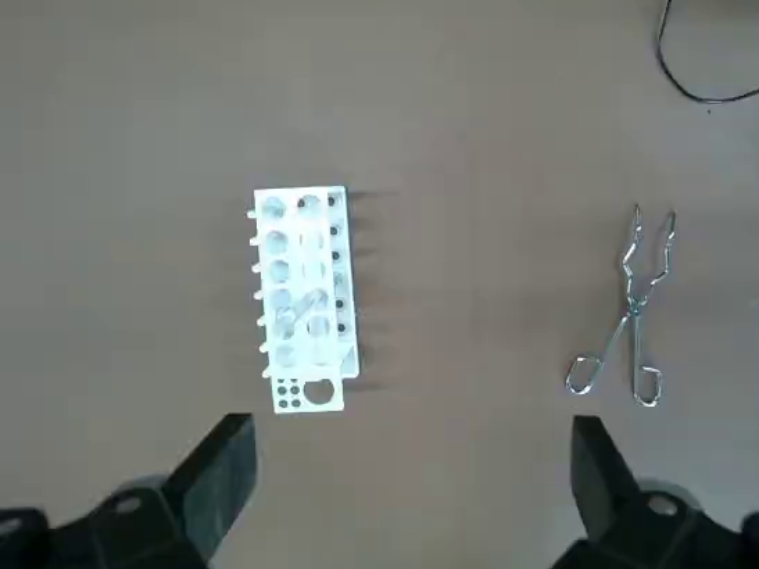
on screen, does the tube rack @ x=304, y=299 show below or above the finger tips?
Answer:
Above.
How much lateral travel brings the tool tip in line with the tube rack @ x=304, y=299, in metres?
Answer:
Left 0.135 m.
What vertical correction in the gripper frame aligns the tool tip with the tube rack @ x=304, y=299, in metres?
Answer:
Down 0.045 m.
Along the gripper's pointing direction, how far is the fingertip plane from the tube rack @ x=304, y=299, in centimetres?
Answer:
35.9 cm.
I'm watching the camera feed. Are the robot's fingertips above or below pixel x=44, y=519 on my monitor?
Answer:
Above.
